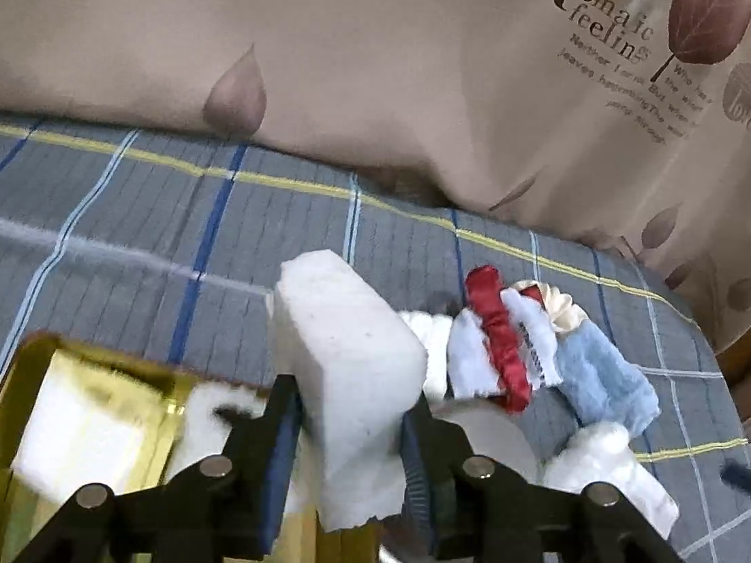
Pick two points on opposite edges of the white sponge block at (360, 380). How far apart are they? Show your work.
Real span: about 3.4 cm
Edge pixels: (302, 398), (426, 361)
Span in pixels = sqrt((426 - 302)^2 + (398 - 361)^2) = 129 px
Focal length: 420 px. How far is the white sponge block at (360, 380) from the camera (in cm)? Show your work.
Depth = focal length * real span / span in pixels = 420 * 3.4 / 129 = 11.1 cm
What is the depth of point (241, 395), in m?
0.173
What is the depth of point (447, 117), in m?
0.335
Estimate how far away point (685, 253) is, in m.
0.500
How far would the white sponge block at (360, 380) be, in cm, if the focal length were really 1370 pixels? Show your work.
Depth = focal length * real span / span in pixels = 1370 * 3.4 / 129 = 36.1 cm
